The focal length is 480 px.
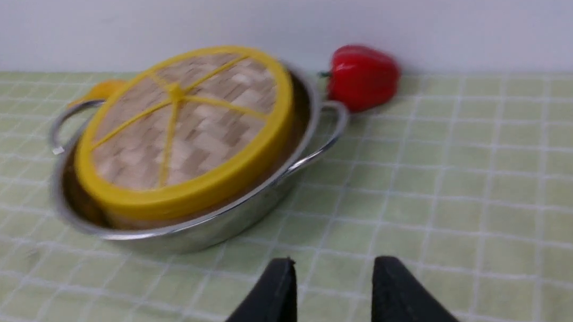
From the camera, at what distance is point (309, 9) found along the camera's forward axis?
61.4cm

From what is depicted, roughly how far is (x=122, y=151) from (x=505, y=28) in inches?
17.45

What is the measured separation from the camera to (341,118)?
0.466m

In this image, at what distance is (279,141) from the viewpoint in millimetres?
466

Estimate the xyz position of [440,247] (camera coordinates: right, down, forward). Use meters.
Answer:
(0.139, 0.079, 0.428)

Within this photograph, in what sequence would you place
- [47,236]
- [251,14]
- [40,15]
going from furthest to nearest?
[40,15], [251,14], [47,236]

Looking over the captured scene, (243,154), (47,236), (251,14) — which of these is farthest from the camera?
(251,14)

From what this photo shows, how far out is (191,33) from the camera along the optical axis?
703mm

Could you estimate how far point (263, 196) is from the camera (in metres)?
0.450

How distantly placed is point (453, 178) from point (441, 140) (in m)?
0.059

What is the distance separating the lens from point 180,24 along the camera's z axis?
27.47 inches

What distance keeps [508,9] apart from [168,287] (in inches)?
18.36

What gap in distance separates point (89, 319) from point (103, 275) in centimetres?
4.8

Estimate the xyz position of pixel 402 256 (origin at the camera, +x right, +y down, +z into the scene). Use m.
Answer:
(0.105, 0.087, 0.430)

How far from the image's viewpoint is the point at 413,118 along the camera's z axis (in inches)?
22.18

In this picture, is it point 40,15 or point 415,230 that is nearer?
point 415,230

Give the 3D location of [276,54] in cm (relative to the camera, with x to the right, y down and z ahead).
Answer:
(-1.4, -15.0, 68.2)

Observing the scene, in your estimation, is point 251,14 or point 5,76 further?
point 5,76

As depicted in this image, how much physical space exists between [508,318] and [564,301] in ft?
0.152

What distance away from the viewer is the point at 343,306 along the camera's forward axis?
0.407 meters

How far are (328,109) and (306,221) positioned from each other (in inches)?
4.59

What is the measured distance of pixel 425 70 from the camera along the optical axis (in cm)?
62.2

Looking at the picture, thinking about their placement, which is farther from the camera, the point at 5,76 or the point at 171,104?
the point at 5,76
